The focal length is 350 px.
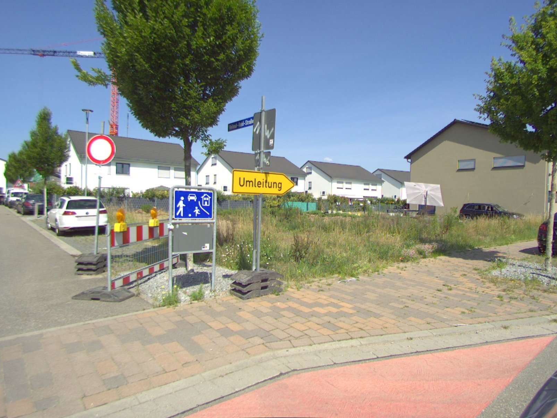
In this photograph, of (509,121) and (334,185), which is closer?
(509,121)

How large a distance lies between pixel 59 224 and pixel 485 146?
101 ft

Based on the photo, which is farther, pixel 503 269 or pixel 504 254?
pixel 504 254

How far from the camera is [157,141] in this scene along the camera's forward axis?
49580mm

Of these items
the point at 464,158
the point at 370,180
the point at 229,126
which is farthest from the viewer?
the point at 370,180

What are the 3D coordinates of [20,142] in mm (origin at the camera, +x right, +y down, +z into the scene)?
(-15694, -3881, 21281)

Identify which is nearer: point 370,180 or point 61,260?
point 61,260

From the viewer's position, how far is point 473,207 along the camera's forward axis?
27344 mm

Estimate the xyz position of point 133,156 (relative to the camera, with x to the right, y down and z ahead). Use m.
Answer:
(-17.25, -6.08, 41.50)

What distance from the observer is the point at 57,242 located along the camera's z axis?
1148 centimetres

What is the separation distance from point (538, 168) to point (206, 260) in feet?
91.6

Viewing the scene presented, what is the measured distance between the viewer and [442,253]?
9696 millimetres

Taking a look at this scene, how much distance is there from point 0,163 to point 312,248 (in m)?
63.0

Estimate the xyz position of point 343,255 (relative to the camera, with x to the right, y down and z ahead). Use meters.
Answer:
(1.46, 1.01, 7.74)

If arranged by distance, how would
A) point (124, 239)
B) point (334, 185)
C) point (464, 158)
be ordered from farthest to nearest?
point (334, 185)
point (464, 158)
point (124, 239)

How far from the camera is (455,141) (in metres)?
30.9

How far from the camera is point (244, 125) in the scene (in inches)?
257

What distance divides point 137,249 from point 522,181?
94.0ft

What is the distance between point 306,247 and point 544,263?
5505mm

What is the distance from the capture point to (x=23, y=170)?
3224cm

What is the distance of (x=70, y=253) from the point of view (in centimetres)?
933

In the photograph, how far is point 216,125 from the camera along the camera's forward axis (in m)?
6.07

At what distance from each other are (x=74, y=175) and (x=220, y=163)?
2002 centimetres
